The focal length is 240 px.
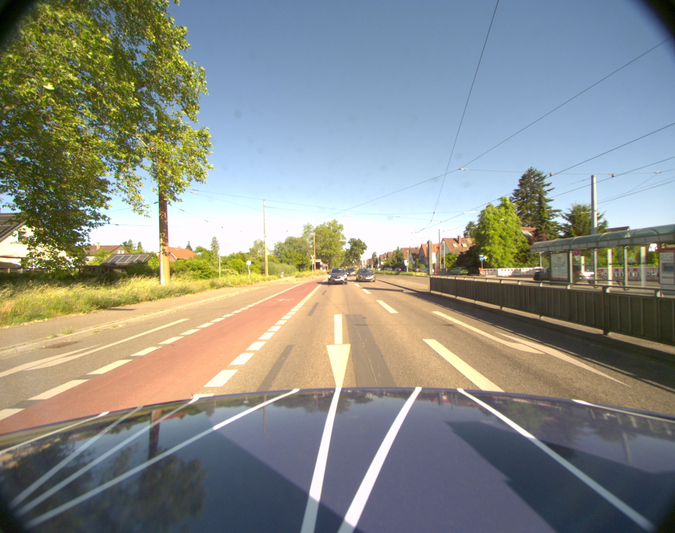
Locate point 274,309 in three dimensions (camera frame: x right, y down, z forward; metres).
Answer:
(-2.71, 1.69, 10.01)

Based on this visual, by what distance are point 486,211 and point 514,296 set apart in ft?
124

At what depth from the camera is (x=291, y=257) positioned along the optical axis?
58605 millimetres

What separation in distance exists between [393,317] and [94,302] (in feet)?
35.7

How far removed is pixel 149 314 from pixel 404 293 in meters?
12.5

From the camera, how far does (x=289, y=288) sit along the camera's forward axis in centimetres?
1971

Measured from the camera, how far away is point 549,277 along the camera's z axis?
16088 millimetres

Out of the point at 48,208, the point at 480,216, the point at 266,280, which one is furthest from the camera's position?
the point at 480,216

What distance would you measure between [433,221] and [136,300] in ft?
63.4

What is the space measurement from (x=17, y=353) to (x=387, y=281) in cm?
2284

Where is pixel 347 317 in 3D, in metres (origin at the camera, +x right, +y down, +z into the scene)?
(0.28, 1.61, 7.99)

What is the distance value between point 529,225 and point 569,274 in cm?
6369

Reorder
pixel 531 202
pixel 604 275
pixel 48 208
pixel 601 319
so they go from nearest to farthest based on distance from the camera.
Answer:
pixel 601 319 < pixel 48 208 < pixel 604 275 < pixel 531 202

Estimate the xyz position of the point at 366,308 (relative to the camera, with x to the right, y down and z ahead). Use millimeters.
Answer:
(1087, 1584, 9472)

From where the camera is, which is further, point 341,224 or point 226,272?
point 341,224

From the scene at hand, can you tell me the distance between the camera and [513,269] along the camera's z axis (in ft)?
109

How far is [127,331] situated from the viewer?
7.02m

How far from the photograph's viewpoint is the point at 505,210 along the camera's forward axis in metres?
38.6

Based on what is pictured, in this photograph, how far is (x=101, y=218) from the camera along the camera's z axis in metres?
10.9

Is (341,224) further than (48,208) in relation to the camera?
Yes

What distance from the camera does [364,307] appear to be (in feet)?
32.2

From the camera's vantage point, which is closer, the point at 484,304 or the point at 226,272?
the point at 484,304

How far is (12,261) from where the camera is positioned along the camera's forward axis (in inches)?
991
